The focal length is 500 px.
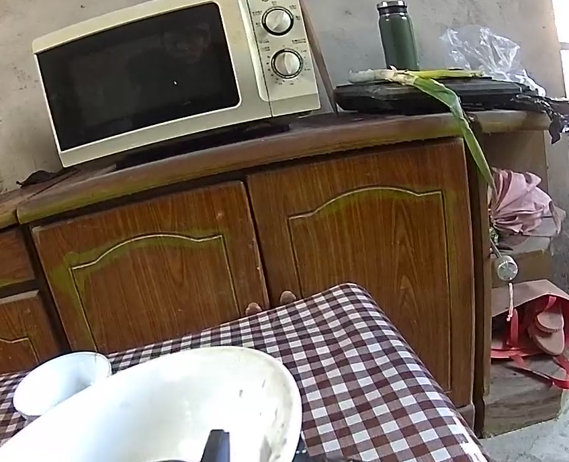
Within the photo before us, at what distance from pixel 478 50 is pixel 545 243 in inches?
18.07

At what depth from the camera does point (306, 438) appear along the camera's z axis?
0.475 m

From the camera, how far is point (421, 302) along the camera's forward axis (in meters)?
0.867

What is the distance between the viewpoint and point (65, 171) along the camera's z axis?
1.205 m

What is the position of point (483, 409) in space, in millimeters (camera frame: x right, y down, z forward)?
(434, 366, 964)

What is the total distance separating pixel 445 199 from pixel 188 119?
1.481 feet

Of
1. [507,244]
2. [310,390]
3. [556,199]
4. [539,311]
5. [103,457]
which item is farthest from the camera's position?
[556,199]

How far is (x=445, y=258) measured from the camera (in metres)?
0.850

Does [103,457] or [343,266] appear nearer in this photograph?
[103,457]

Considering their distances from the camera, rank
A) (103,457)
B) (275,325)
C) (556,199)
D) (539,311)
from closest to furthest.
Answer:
(103,457), (275,325), (539,311), (556,199)

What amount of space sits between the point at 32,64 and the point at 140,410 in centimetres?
124.7

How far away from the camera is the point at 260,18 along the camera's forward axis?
2.582ft

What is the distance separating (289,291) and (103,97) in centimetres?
46.4

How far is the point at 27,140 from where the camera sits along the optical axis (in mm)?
1194

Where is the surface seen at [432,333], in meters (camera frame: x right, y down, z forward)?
(0.276, 0.182, 0.886)

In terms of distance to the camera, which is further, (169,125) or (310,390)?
(169,125)

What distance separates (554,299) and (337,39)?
2.709 feet

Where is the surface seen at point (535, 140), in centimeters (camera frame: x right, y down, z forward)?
(68.4, -27.1, 123.8)

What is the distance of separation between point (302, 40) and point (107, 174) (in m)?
0.400

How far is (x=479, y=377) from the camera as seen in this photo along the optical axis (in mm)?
943

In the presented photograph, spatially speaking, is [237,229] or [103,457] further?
[237,229]

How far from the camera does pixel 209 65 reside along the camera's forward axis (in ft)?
2.642

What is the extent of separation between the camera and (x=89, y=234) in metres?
0.785
